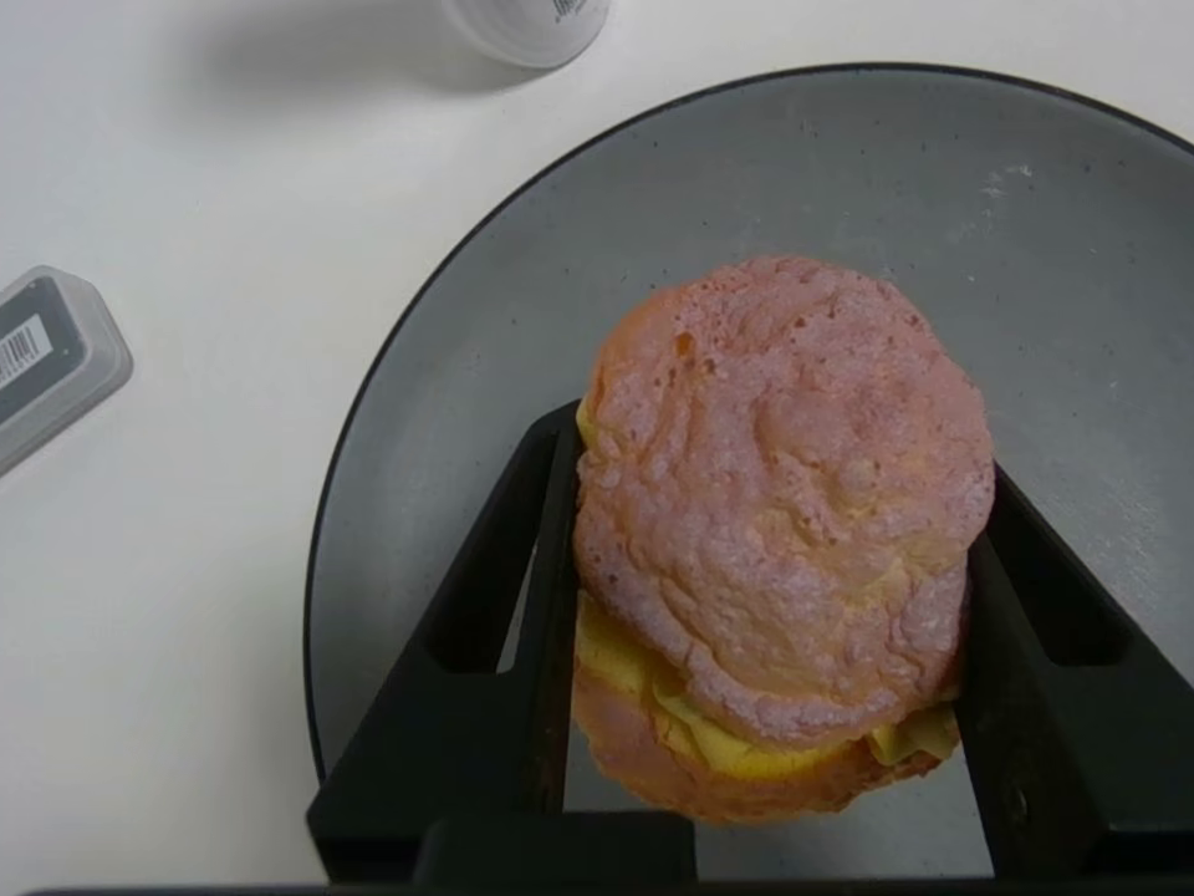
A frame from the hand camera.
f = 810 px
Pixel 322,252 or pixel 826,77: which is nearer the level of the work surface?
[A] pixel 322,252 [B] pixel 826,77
A
